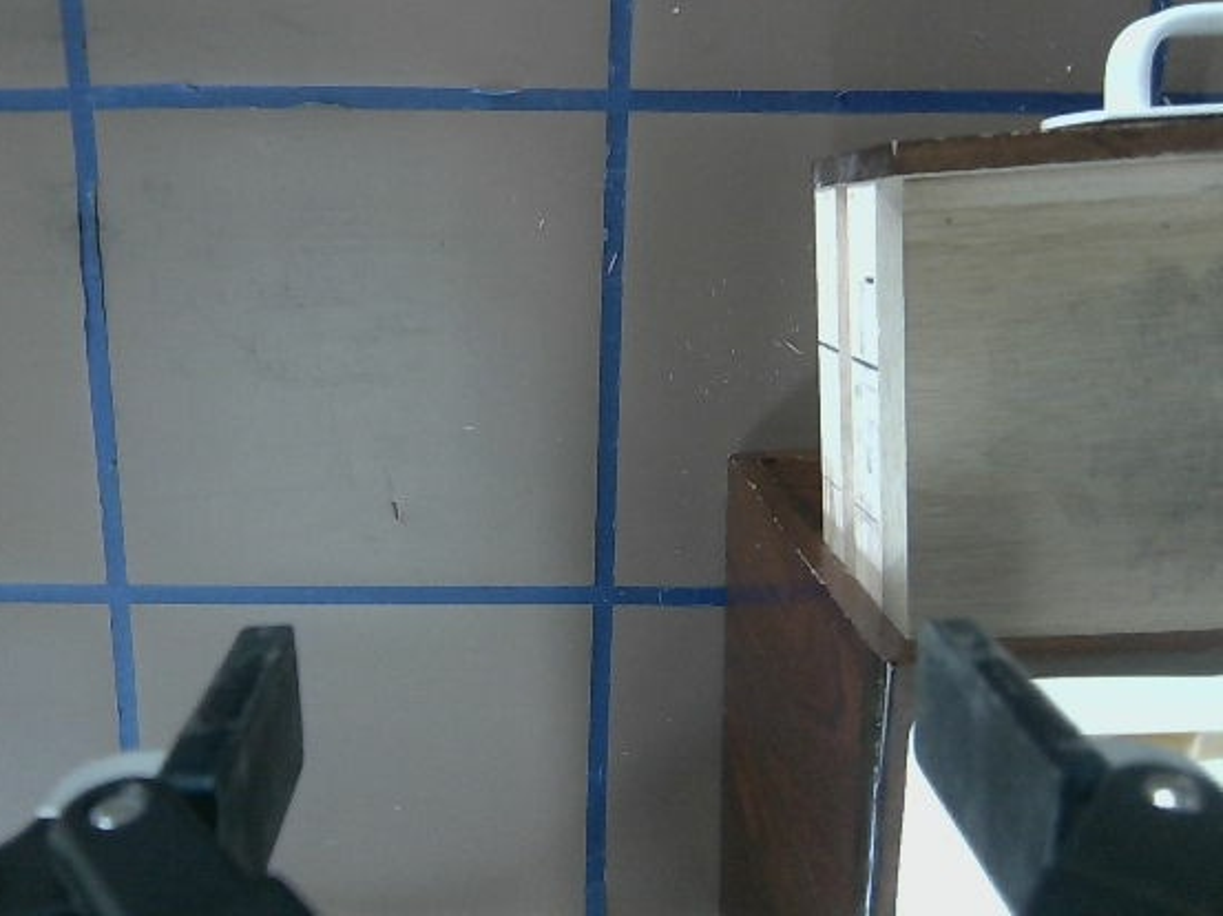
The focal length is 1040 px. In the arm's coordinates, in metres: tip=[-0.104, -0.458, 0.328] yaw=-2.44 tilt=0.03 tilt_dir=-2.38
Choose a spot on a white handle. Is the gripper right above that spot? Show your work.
White handle: at (1186, 21)
Spot straight below the gripper: (553, 321)
Gap right in the picture ≈ 0.188 m
Gap up in the picture ≈ 0.111 m
Picture right, in the arm's axes = (cos(yaw), sin(yaw)) = (cos(-2.44), sin(-2.44)) = (-0.764, -0.645)
Picture up, in the arm's axes = (-sin(yaw), cos(yaw)) = (0.645, -0.764)
Move = gap right · picture right + gap up · picture up = 0.188 · (-0.764, -0.645) + 0.111 · (0.645, -0.764) = (-0.072, -0.206) m
New position = tip + move = (-0.104, -0.458) + (-0.072, -0.206) = (-0.176, -0.664) m
Distance to move = √((-0.072)² + (-0.206)²) = 0.218 m
Lined up (within 0.02 m)? 0.218 ≥ 0.02, so no
